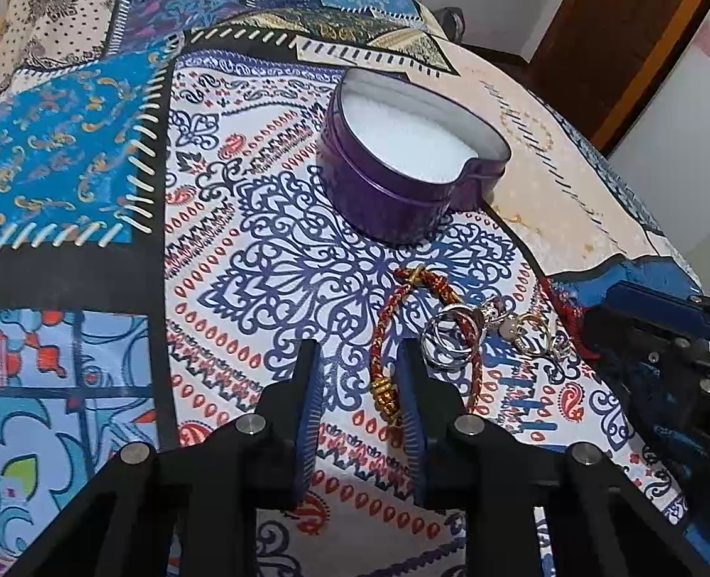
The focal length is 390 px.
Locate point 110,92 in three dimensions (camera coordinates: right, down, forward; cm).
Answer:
(-15.7, -12.0, 18.5)

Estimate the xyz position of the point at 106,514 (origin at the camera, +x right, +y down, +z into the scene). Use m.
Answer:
(-0.046, 0.043, 0.051)

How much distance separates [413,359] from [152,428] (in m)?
0.09

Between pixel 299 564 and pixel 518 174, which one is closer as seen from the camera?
pixel 299 564

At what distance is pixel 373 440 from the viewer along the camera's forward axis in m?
0.12

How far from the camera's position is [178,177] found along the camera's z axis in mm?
164

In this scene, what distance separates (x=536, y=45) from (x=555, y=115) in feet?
6.62

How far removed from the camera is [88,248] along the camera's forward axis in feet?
0.41

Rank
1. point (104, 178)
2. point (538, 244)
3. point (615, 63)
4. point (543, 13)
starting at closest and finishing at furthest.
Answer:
point (104, 178), point (538, 244), point (615, 63), point (543, 13)

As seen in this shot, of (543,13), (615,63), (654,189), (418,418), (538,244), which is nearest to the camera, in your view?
(418,418)

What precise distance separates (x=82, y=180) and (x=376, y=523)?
18.6 centimetres

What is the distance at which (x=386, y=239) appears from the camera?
16.6cm

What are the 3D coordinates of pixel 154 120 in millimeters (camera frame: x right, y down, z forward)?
(-105, -84, 167)

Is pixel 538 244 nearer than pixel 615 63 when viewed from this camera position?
Yes

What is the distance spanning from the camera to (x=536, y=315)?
158 millimetres

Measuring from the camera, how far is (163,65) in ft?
0.64

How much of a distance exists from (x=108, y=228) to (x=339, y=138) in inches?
4.11

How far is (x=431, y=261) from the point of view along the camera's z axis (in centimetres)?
16.8

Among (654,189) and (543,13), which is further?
(543,13)

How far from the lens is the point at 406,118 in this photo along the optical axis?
0.19 m

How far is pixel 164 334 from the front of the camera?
124 millimetres

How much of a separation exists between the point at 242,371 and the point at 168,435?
3.5cm

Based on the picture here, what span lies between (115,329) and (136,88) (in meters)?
0.17
